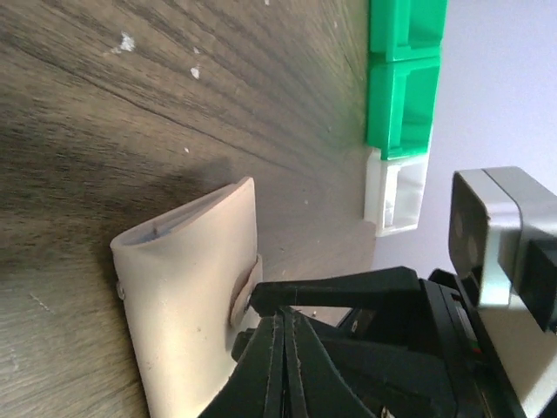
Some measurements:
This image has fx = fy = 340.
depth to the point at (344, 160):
37.1 cm
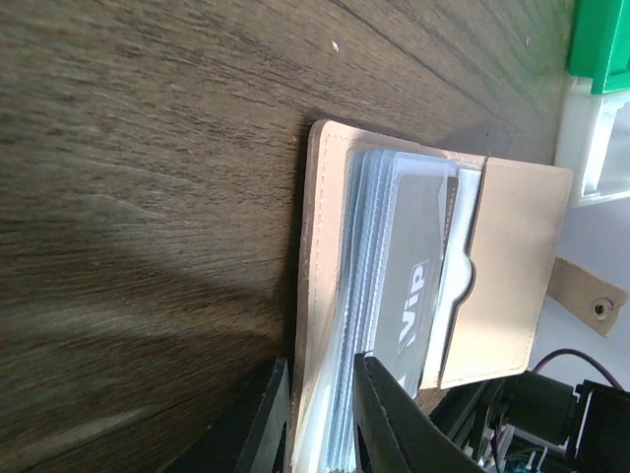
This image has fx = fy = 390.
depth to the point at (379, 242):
10.2 cm
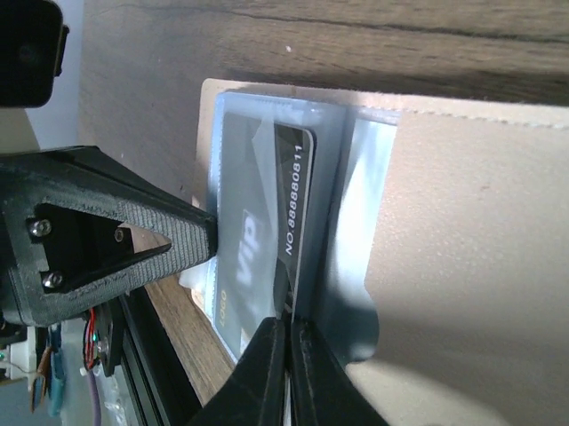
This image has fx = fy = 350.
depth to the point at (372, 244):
8.5 cm
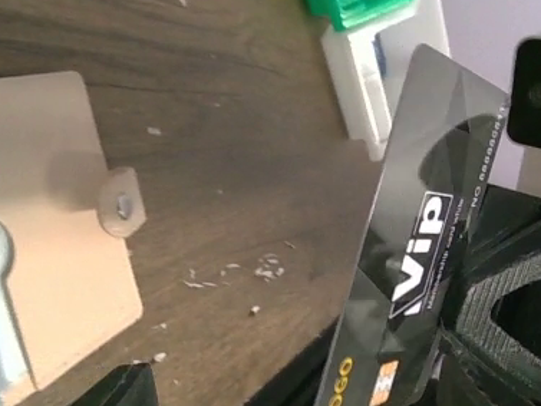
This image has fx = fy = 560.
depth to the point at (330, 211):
46.6 cm
